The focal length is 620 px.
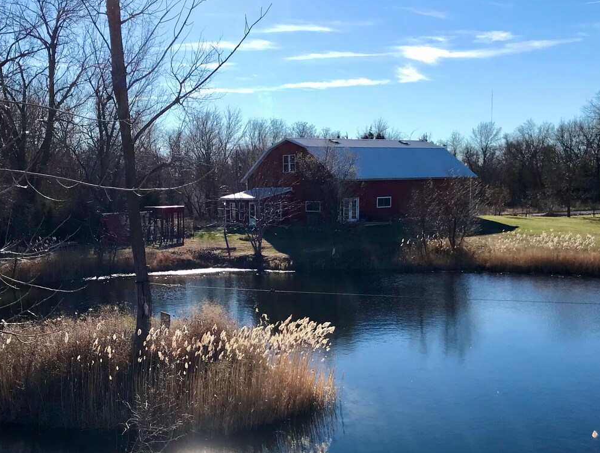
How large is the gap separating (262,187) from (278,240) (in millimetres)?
6581

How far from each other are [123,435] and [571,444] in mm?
6684

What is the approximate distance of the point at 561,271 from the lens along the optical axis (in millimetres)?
23590

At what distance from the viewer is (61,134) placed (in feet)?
88.0

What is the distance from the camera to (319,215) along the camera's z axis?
3444cm

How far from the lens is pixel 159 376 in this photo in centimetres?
970

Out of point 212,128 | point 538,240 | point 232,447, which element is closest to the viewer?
point 232,447

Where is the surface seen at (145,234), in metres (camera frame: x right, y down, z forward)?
(-8.20, 0.43, 32.58)

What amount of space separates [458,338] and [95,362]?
9069 millimetres

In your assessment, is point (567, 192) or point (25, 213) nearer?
point (25, 213)

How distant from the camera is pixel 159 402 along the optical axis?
9.39 m

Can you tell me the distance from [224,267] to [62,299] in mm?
8785

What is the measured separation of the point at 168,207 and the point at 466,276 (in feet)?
50.7

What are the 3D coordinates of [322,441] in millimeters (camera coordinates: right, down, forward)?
(344, 3265, 9470)

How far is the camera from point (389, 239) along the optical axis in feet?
99.3

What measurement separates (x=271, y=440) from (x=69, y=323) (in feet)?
14.7

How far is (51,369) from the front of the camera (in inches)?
391

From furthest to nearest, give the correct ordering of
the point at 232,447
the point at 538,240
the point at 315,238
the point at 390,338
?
the point at 315,238 > the point at 538,240 > the point at 390,338 > the point at 232,447

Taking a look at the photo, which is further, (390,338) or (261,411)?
(390,338)

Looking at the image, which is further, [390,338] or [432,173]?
[432,173]

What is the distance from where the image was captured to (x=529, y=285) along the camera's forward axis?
72.0ft

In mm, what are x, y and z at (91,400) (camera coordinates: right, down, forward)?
(-3263, 2729, 9617)

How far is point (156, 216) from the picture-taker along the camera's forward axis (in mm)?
33878
